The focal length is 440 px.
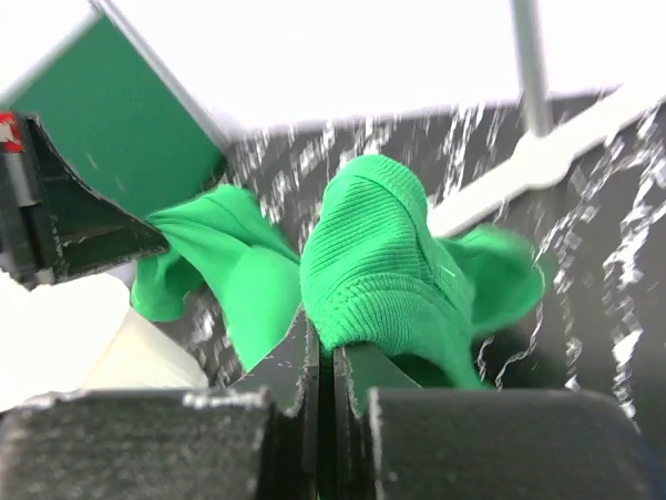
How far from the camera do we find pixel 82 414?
0.033m

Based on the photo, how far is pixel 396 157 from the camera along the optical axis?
63.7 cm

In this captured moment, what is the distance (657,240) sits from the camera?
396 millimetres

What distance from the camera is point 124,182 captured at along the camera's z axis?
70.3 cm

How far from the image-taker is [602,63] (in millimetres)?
517

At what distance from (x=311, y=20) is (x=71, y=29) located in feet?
1.268

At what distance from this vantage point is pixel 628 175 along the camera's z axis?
0.449m

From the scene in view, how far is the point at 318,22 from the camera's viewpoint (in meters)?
0.611

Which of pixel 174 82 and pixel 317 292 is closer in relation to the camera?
pixel 317 292

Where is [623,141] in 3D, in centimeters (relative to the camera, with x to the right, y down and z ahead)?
(32.2, -12.0, 47.9)

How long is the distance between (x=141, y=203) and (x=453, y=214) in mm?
516

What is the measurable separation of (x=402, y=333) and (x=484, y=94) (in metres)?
0.585

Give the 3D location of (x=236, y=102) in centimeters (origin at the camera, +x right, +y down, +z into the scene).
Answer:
(-18.1, -27.5, 81.4)

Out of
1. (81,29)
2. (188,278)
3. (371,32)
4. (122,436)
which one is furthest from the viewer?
(81,29)

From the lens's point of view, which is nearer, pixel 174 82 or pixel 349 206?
pixel 349 206

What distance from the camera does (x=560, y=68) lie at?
54.0 centimetres

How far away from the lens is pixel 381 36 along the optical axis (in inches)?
23.37

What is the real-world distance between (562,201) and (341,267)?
1.409 ft

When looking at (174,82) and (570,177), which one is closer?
(570,177)

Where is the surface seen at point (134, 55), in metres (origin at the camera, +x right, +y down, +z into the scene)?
(-0.338, -0.330, 0.738)

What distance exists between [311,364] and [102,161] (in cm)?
70.2

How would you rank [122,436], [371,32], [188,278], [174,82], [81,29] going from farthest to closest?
[174,82]
[81,29]
[371,32]
[188,278]
[122,436]

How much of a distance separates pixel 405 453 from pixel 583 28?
0.604m
